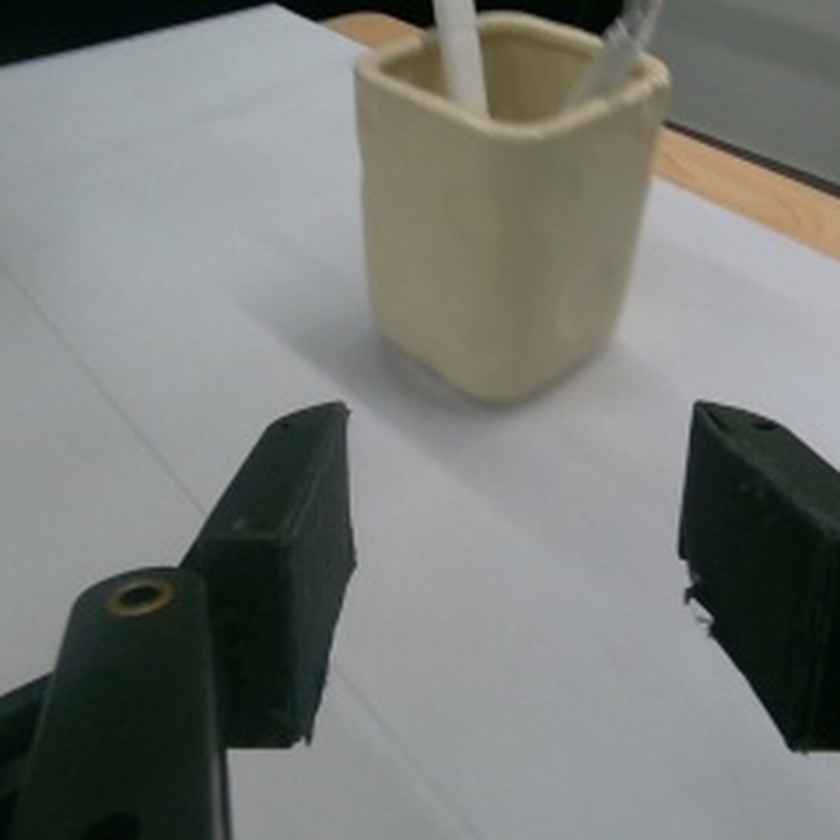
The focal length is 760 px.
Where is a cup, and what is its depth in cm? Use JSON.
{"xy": [505, 194], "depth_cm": 21.5}
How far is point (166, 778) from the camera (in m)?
0.049
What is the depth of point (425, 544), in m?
0.238
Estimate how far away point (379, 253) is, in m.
0.271
